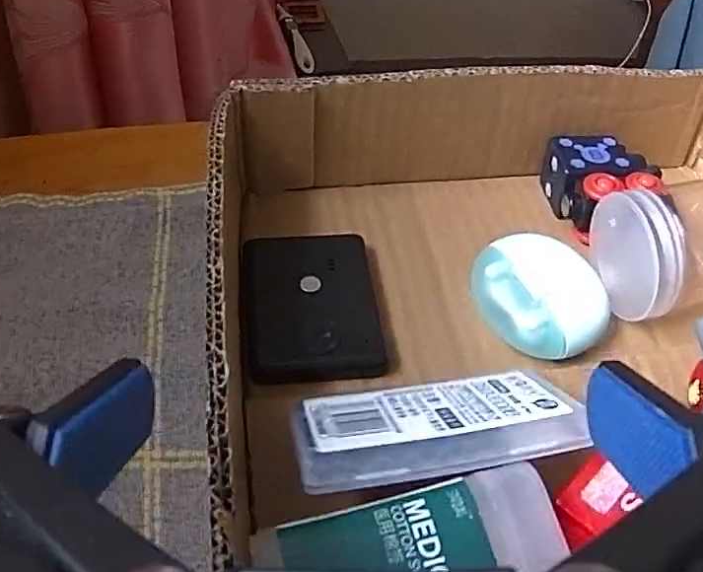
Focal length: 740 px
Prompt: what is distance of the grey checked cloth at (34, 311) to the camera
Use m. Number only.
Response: 0.298

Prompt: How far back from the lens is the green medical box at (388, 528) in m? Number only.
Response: 0.192

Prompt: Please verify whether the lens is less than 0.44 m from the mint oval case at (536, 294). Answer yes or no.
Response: Yes.

